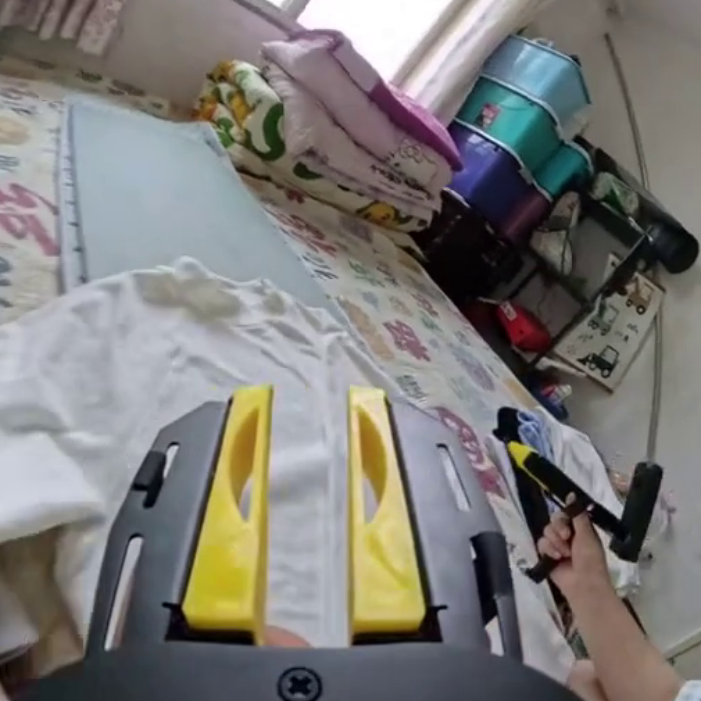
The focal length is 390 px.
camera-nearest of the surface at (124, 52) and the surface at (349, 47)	The surface at (349, 47).
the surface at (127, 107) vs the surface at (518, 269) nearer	The surface at (127, 107).
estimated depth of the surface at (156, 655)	0.04 m.
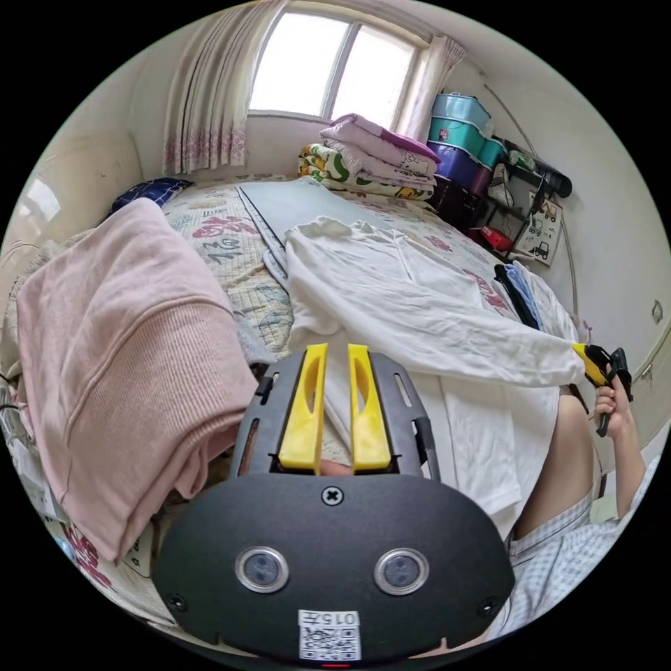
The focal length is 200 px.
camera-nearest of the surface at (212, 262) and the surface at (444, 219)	The surface at (212, 262).
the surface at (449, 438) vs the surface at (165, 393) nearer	The surface at (165, 393).
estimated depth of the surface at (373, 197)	1.14 m.
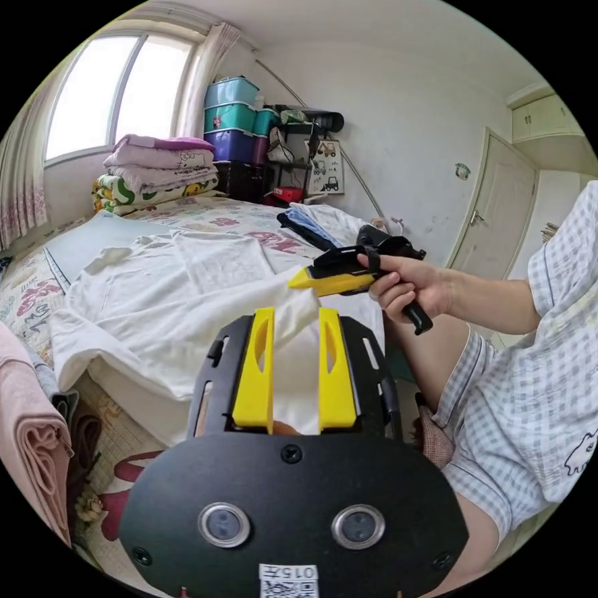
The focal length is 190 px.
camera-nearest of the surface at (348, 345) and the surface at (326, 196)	The surface at (348, 345).
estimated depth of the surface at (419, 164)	1.76 m.
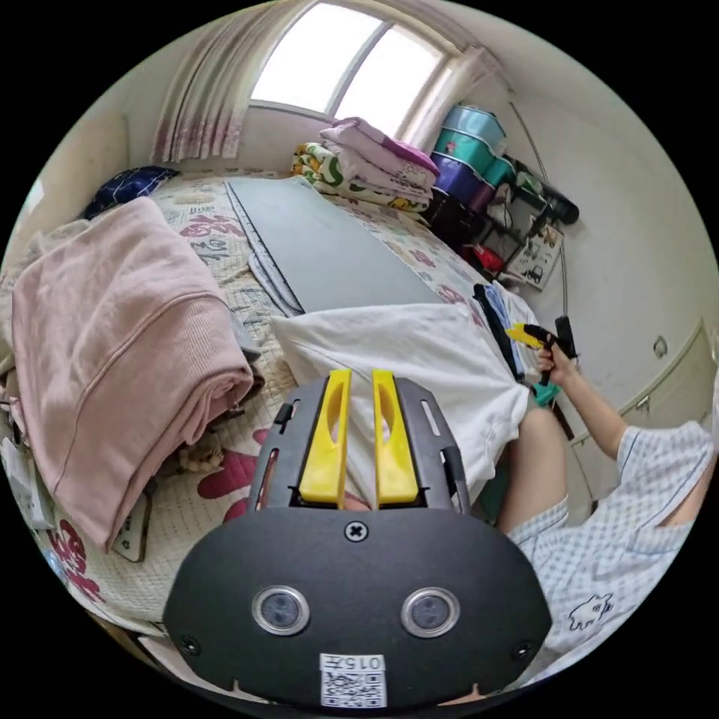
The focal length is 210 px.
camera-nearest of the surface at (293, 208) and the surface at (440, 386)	The surface at (440, 386).
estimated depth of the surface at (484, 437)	0.33 m.
